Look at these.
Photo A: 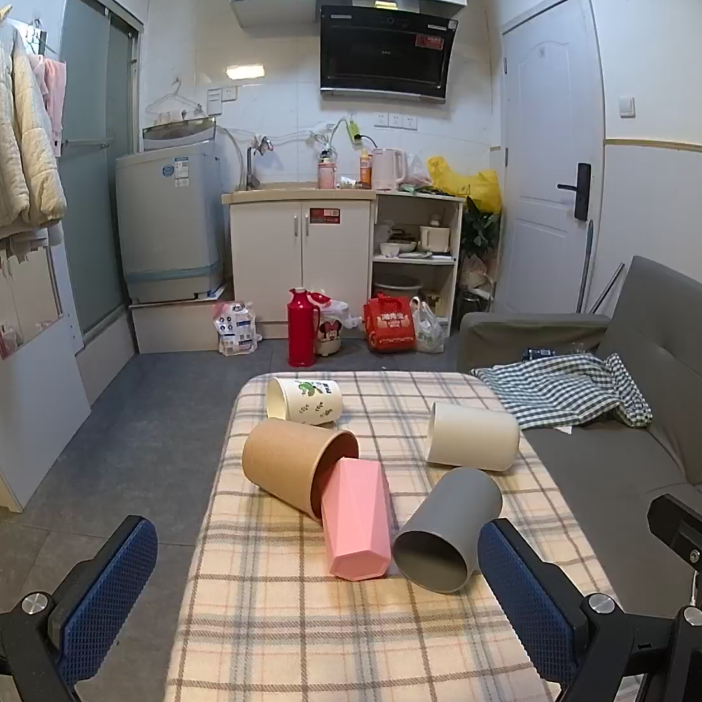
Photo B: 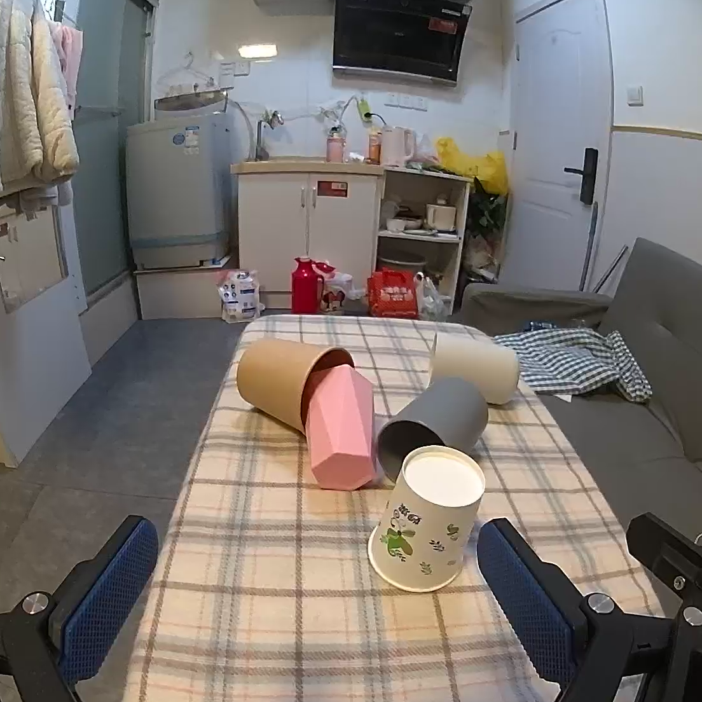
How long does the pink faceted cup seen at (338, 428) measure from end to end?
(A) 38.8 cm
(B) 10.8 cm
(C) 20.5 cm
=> (B) 10.8 cm
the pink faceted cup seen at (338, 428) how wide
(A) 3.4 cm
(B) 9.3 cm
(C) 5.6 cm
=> (C) 5.6 cm
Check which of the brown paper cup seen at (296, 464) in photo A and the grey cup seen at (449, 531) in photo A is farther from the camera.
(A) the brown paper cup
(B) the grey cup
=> (A) the brown paper cup
